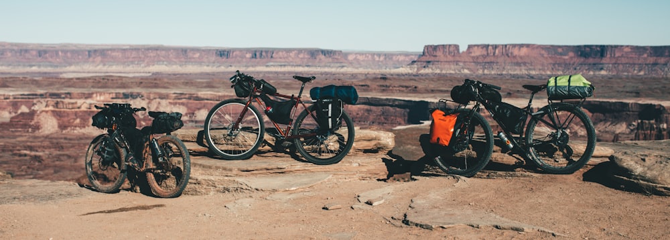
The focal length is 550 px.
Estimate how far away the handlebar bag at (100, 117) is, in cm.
807.8
